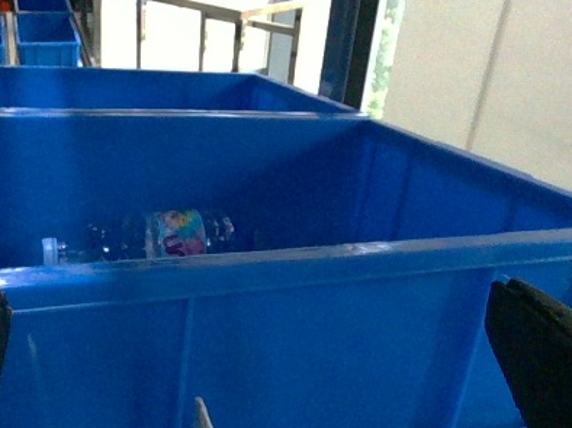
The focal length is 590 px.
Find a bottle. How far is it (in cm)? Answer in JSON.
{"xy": [176, 232], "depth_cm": 58.9}
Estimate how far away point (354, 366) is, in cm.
34.2
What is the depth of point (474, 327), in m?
0.362
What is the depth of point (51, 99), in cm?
91.1
